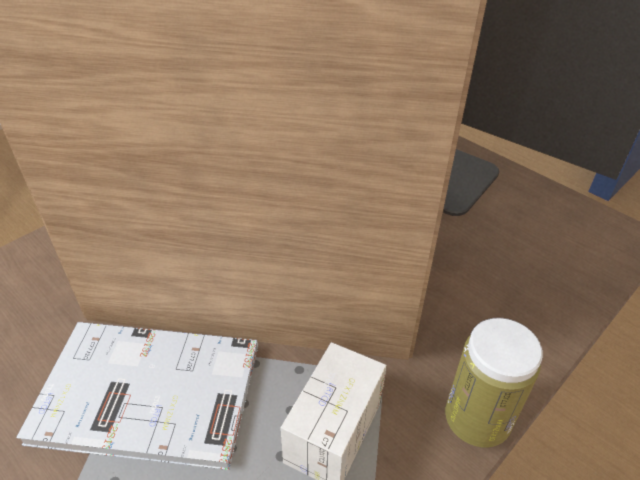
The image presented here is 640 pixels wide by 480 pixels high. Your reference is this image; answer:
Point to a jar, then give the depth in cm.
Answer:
(493, 381), 56.3 cm

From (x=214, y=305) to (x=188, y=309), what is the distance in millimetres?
39

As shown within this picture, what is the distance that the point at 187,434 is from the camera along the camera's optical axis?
2.090ft

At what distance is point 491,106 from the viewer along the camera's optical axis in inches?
34.37

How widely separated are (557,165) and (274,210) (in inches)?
92.29

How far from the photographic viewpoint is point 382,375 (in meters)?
0.630

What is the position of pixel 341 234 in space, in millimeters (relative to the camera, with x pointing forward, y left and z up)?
(600, -23, 6)

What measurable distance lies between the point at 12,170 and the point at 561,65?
2459 mm

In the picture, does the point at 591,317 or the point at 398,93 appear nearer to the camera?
the point at 398,93

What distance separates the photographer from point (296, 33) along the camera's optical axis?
0.457m

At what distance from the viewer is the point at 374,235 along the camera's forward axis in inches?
23.41

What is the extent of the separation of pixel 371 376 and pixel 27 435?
388mm

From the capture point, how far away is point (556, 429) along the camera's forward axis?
166.8 cm

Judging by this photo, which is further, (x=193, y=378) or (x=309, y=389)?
(x=193, y=378)

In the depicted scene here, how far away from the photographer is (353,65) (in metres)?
0.469

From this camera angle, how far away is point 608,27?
2.343ft

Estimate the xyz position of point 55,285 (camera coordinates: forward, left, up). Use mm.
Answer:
(821, 381, -65)

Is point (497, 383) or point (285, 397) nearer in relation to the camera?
point (497, 383)
